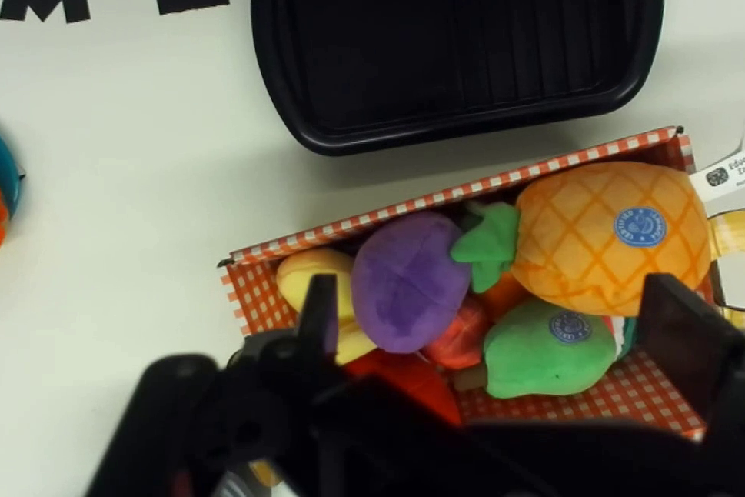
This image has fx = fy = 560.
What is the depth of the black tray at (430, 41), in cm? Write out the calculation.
True size ≈ 25.3 cm
Opposite edges: (255, 48), (655, 48)
Size in the image = 655 - 255 = 400 px
Depth = focal length × true size / size in the image = 560 × 25.3 / 400 = 35.4 cm
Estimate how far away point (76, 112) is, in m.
0.407
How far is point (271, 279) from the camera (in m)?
0.354
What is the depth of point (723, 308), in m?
0.314
